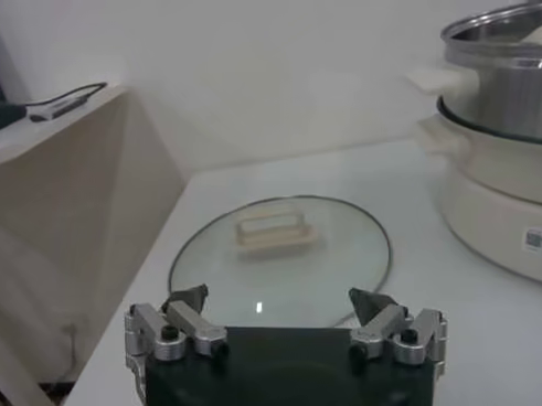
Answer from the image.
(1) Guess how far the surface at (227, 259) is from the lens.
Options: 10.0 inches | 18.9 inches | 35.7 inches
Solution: 18.9 inches
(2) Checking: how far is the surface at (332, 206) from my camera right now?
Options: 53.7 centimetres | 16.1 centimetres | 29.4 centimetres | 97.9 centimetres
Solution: 53.7 centimetres
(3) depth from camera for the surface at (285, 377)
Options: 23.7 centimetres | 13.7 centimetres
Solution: 13.7 centimetres
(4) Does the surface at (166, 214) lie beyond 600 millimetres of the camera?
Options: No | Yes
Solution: Yes
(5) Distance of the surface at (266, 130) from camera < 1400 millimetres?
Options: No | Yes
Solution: Yes
